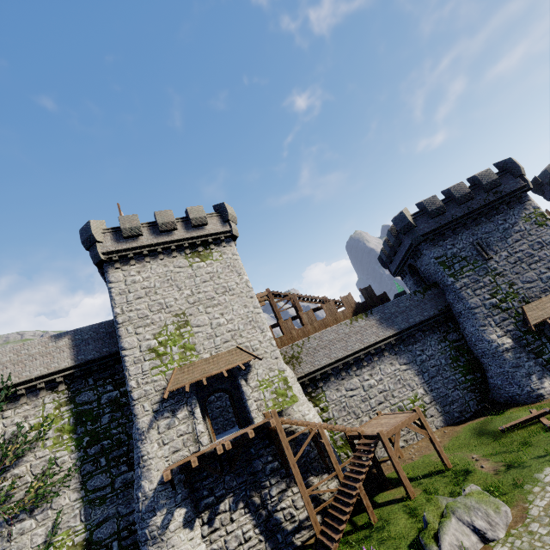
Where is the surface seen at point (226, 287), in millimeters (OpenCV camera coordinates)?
(-3769, 967, 21344)

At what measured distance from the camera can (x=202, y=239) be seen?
73.5ft

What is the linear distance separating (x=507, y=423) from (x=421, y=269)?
13672 mm

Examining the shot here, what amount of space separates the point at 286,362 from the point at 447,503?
41.1 ft

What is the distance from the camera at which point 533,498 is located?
1095cm

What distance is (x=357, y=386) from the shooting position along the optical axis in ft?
71.4

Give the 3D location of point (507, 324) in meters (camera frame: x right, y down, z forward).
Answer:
(17.91, 3.81, 21.19)

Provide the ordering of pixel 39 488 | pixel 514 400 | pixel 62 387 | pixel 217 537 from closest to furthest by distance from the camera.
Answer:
pixel 217 537
pixel 39 488
pixel 62 387
pixel 514 400

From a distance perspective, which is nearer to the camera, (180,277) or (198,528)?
(198,528)

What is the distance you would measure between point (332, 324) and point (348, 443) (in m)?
8.90

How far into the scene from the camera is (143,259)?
2070 cm

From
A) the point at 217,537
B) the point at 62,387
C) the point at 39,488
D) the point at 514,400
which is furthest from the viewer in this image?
the point at 514,400

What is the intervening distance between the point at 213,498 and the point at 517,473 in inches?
598

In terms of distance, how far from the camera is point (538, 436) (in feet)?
49.2

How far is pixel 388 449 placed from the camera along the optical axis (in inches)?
583

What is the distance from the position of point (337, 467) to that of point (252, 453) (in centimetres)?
504

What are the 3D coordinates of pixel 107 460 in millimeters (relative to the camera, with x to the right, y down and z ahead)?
(-10314, 11427, 16969)

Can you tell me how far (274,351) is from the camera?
19.9 m

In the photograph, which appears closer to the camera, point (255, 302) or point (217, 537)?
point (217, 537)

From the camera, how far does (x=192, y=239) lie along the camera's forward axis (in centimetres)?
2219

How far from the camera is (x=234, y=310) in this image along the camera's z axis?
20594 mm

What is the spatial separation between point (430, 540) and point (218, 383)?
13020mm

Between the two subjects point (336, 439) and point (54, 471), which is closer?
point (54, 471)
